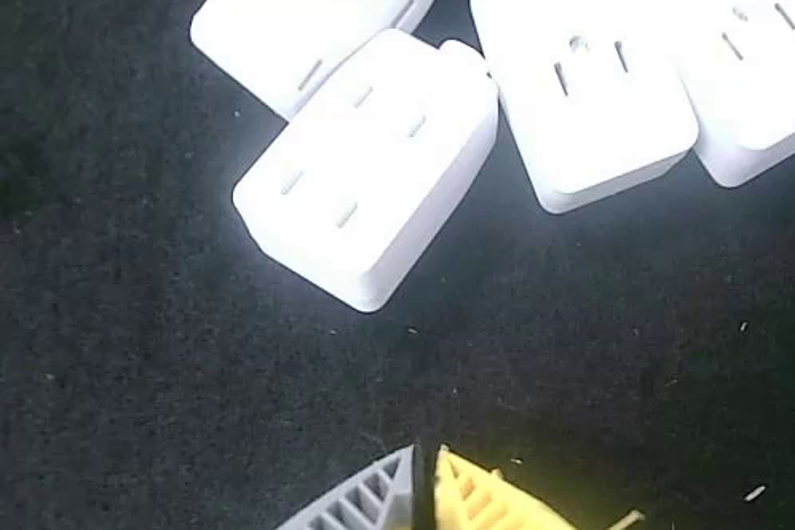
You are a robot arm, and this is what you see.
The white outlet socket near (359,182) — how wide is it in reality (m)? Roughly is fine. 0.03 m.
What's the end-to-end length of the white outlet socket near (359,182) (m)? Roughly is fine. 0.05 m.
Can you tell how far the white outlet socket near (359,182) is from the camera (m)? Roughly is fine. 0.13 m.
